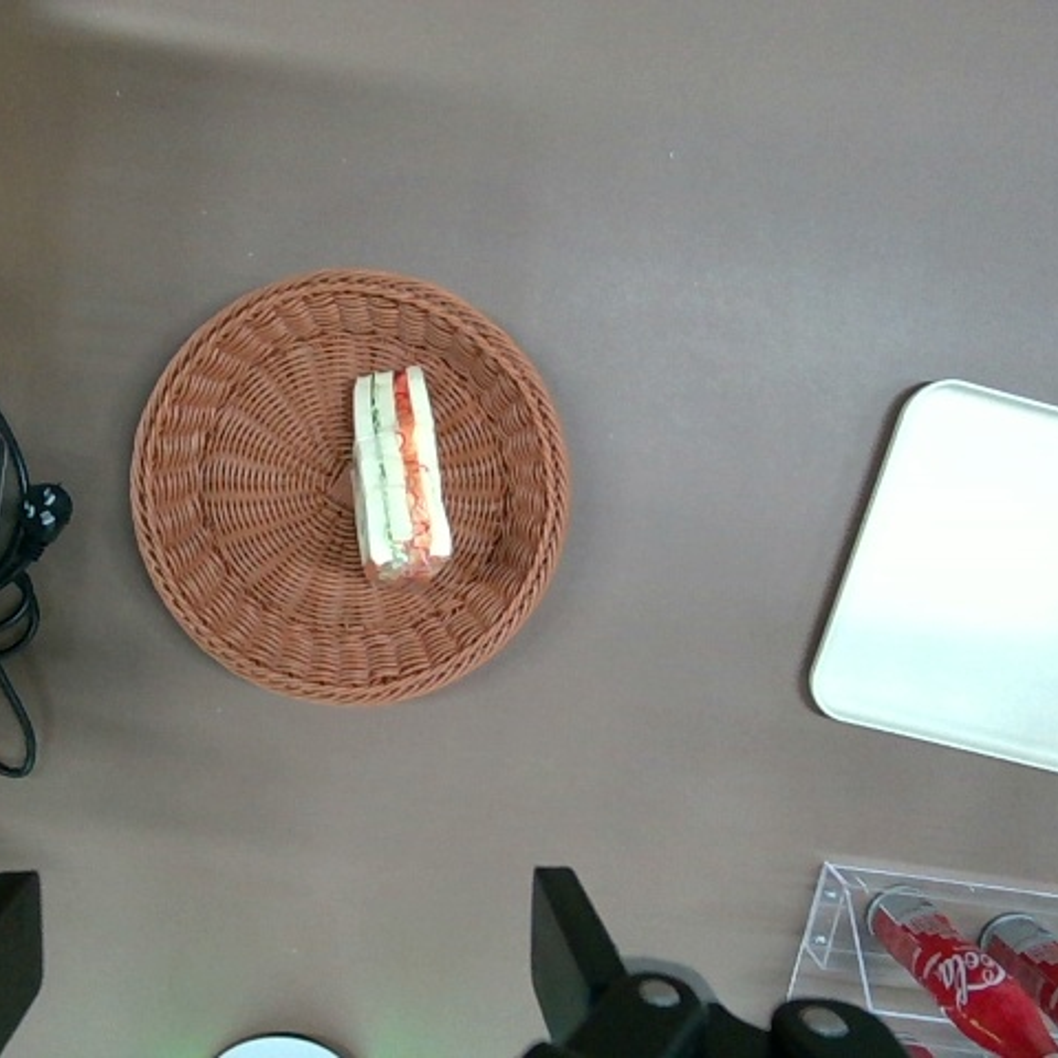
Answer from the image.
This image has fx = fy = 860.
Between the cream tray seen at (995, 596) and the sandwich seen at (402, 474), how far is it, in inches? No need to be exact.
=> roughly 18 inches
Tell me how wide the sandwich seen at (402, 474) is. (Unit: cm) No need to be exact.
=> roughly 5 centimeters
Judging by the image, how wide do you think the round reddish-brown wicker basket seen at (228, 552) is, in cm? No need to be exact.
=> roughly 29 centimeters
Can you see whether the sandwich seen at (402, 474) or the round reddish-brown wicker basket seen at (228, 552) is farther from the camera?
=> the round reddish-brown wicker basket
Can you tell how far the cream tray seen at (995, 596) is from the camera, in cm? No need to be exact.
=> roughly 64 centimeters
